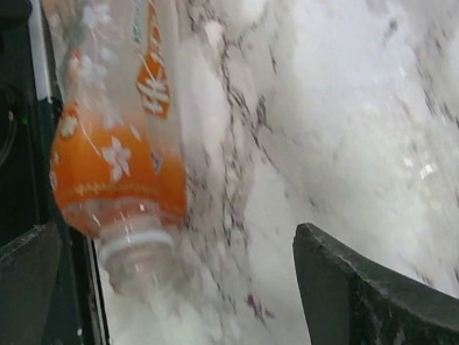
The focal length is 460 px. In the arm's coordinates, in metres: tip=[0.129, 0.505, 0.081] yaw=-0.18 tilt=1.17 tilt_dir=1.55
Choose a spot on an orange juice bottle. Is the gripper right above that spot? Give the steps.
Orange juice bottle: pixel (117, 163)
Where the gripper would land: (231, 253)
Offset right in the picture ≈ -0.027 m
Offset up in the picture ≈ 0.030 m
Picture right, in the arm's axes = (cos(yaw), sin(yaw)) = (cos(-0.18), sin(-0.18)) = (0.984, -0.179)
Picture up, in the arm's axes = (-sin(yaw), cos(yaw)) = (0.179, 0.984)
Move = offset right * picture right + offset up * picture up = -0.027 * (0.984, -0.179) + 0.030 * (0.179, 0.984) = (-0.021, 0.034) m
New position = tip + move = (0.129, 0.505) + (-0.021, 0.034) = (0.108, 0.539) m
Length of the move = sqrt((-0.021)^2 + 0.034^2) = 0.040 m
Lined up (within 0.02 m)? 0.040 >= 0.02, so no
